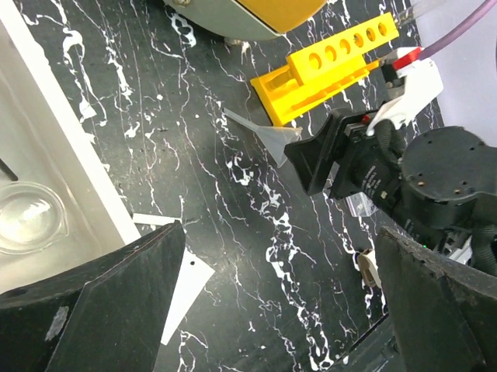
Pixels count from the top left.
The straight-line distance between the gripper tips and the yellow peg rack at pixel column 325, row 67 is 33.8 centimeters.
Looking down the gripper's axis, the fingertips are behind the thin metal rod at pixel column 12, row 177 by 12.1 centimeters.
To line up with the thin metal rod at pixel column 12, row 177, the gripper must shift left.
